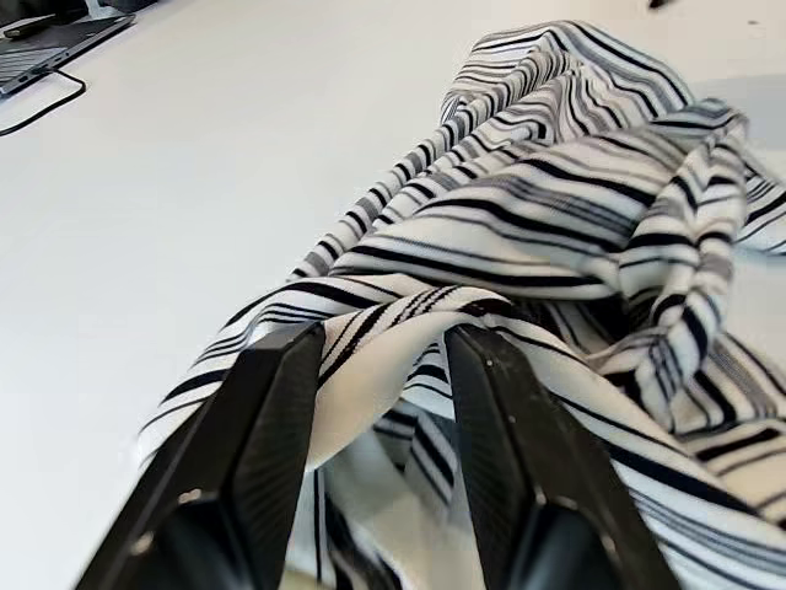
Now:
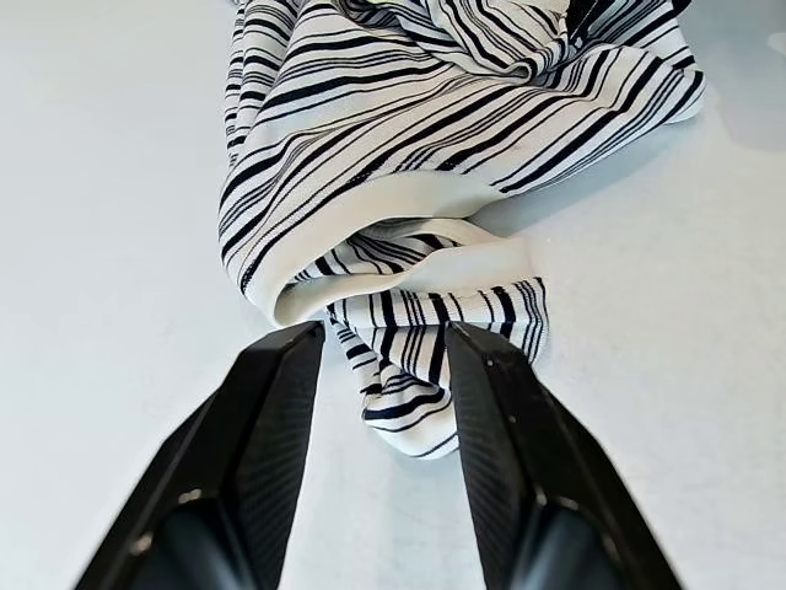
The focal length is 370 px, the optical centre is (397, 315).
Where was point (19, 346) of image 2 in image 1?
[38, 418]
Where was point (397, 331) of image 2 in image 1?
moved
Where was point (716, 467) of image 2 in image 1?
out of view
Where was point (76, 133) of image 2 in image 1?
[169, 217]
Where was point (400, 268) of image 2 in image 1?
moved
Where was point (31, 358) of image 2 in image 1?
[43, 435]
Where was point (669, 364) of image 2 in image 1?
out of view
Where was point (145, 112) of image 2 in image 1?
[233, 212]
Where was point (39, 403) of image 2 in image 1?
[31, 490]
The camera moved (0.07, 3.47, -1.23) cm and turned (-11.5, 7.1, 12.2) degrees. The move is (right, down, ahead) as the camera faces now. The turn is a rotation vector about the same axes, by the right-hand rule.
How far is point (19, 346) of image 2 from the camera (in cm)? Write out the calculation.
In image 1: (38, 418)
Lens distortion: small
With the camera's turn undone = (38, 418) rotated by (11.5, -7.1, -12.2) degrees = (-11, 433)
Disparity in y = 433 - 346 = 87 px
Pixels from centre = 433 - 315 = 118 px
Depth = (focal length * move down - pixels from centre * move ahead) / disparity = (370 * 3.47 - 118 * (-1.23)) / 87 = (1283.9 - (-145.14)) / 87 = 1429.04 / 87 = 16.4 cm
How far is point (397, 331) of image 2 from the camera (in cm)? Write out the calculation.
In image 1: it moved, so can't triangulate
Estimated depth: about 12.4 cm
